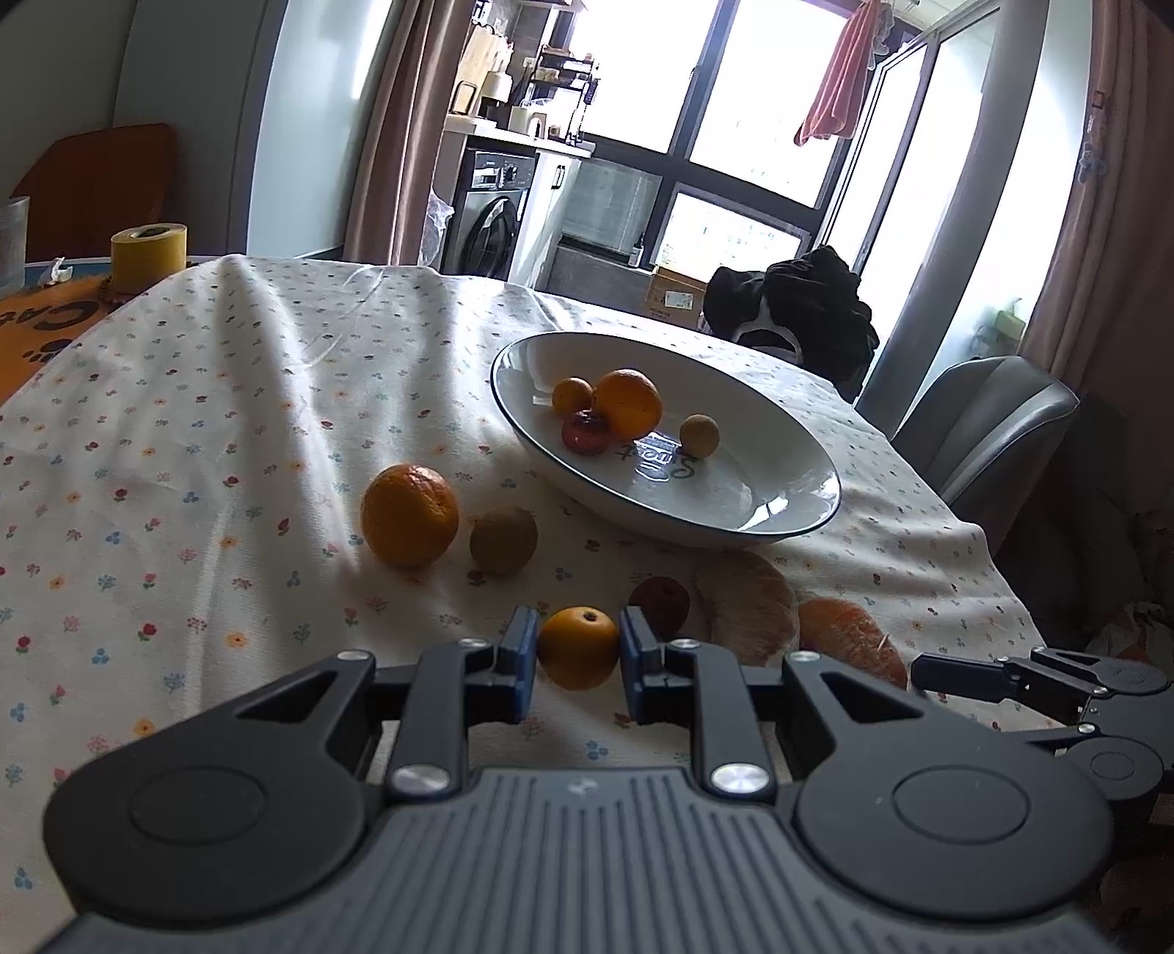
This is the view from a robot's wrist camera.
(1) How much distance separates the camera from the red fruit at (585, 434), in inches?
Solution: 11.3
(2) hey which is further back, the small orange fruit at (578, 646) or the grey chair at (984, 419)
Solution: grey chair
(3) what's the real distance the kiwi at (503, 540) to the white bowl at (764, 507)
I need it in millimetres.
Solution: 160
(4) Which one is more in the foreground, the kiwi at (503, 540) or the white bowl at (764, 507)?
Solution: kiwi
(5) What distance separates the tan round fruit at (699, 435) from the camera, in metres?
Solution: 0.321
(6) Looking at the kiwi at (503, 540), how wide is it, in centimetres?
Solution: 2.7
